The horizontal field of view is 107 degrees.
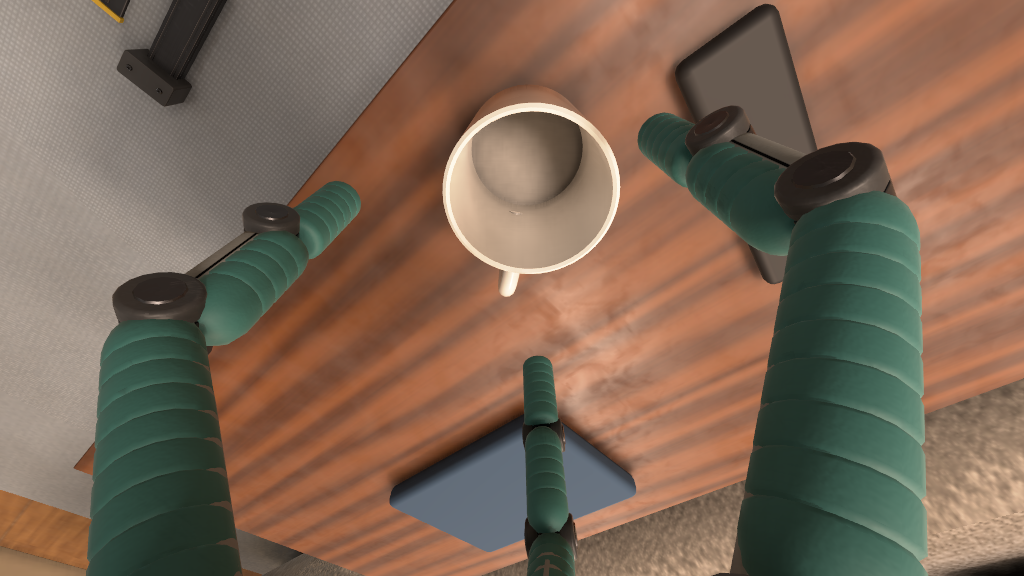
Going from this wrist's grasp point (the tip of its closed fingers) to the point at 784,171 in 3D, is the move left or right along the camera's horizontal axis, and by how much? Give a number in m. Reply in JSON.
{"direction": "right", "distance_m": 0.051}

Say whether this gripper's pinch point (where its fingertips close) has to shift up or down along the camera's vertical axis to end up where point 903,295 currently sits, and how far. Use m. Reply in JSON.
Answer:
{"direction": "down", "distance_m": 0.018}

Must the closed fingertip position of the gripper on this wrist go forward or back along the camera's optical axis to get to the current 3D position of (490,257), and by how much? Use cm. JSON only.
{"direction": "forward", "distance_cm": 4.9}

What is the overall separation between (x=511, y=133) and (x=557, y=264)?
106 millimetres

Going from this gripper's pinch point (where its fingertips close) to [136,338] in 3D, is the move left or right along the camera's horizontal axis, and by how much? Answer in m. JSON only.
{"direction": "left", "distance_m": 0.071}

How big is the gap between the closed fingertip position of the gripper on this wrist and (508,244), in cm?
7.1

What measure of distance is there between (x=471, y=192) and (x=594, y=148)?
8.2 cm

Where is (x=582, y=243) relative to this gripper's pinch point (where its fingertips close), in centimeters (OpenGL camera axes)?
(4.0, 0.8, -4.9)

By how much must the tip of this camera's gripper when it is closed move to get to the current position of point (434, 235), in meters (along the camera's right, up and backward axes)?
(-0.063, 0.026, -0.145)

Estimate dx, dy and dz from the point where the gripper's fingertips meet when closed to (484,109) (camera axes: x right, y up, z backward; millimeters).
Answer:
(-14, 79, -37)

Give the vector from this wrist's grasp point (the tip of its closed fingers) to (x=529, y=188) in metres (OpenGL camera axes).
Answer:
(0.013, 0.057, -0.116)

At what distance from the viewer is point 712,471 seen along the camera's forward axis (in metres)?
0.50

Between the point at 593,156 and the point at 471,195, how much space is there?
80 mm

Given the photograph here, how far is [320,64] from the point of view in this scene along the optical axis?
589 mm

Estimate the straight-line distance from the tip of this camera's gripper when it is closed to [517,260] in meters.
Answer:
0.06

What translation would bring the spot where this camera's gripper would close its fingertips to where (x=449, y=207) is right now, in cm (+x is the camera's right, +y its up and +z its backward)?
(-3.2, 2.5, -3.0)

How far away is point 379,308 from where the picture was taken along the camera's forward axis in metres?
0.35

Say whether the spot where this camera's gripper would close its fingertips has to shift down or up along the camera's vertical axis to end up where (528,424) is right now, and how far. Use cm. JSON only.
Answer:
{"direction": "down", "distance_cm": 8.0}

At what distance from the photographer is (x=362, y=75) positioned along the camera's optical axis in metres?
0.60

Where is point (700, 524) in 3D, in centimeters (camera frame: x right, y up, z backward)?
(33.6, -42.1, -67.6)
